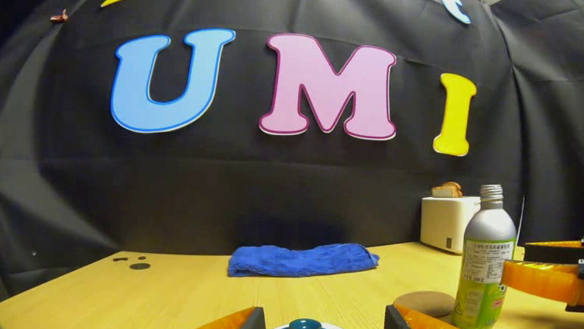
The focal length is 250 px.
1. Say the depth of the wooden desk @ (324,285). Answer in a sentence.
The camera sees the wooden desk @ (324,285) at a depth of 39.1 cm.
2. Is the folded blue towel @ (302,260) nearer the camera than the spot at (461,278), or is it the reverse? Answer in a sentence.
Of the folded blue towel @ (302,260) and the spot at (461,278), the camera is closer to the spot at (461,278).
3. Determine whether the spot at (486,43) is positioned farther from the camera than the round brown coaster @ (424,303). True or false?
True.
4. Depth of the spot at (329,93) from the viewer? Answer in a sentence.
Measured from the camera, the spot at (329,93) is 61.3 cm away.
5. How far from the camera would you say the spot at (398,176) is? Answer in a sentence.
From where the picture was taken, the spot at (398,176) is about 64.8 cm away.
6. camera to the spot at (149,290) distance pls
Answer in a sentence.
The estimated depth of the spot at (149,290) from the camera is 34.2 cm.
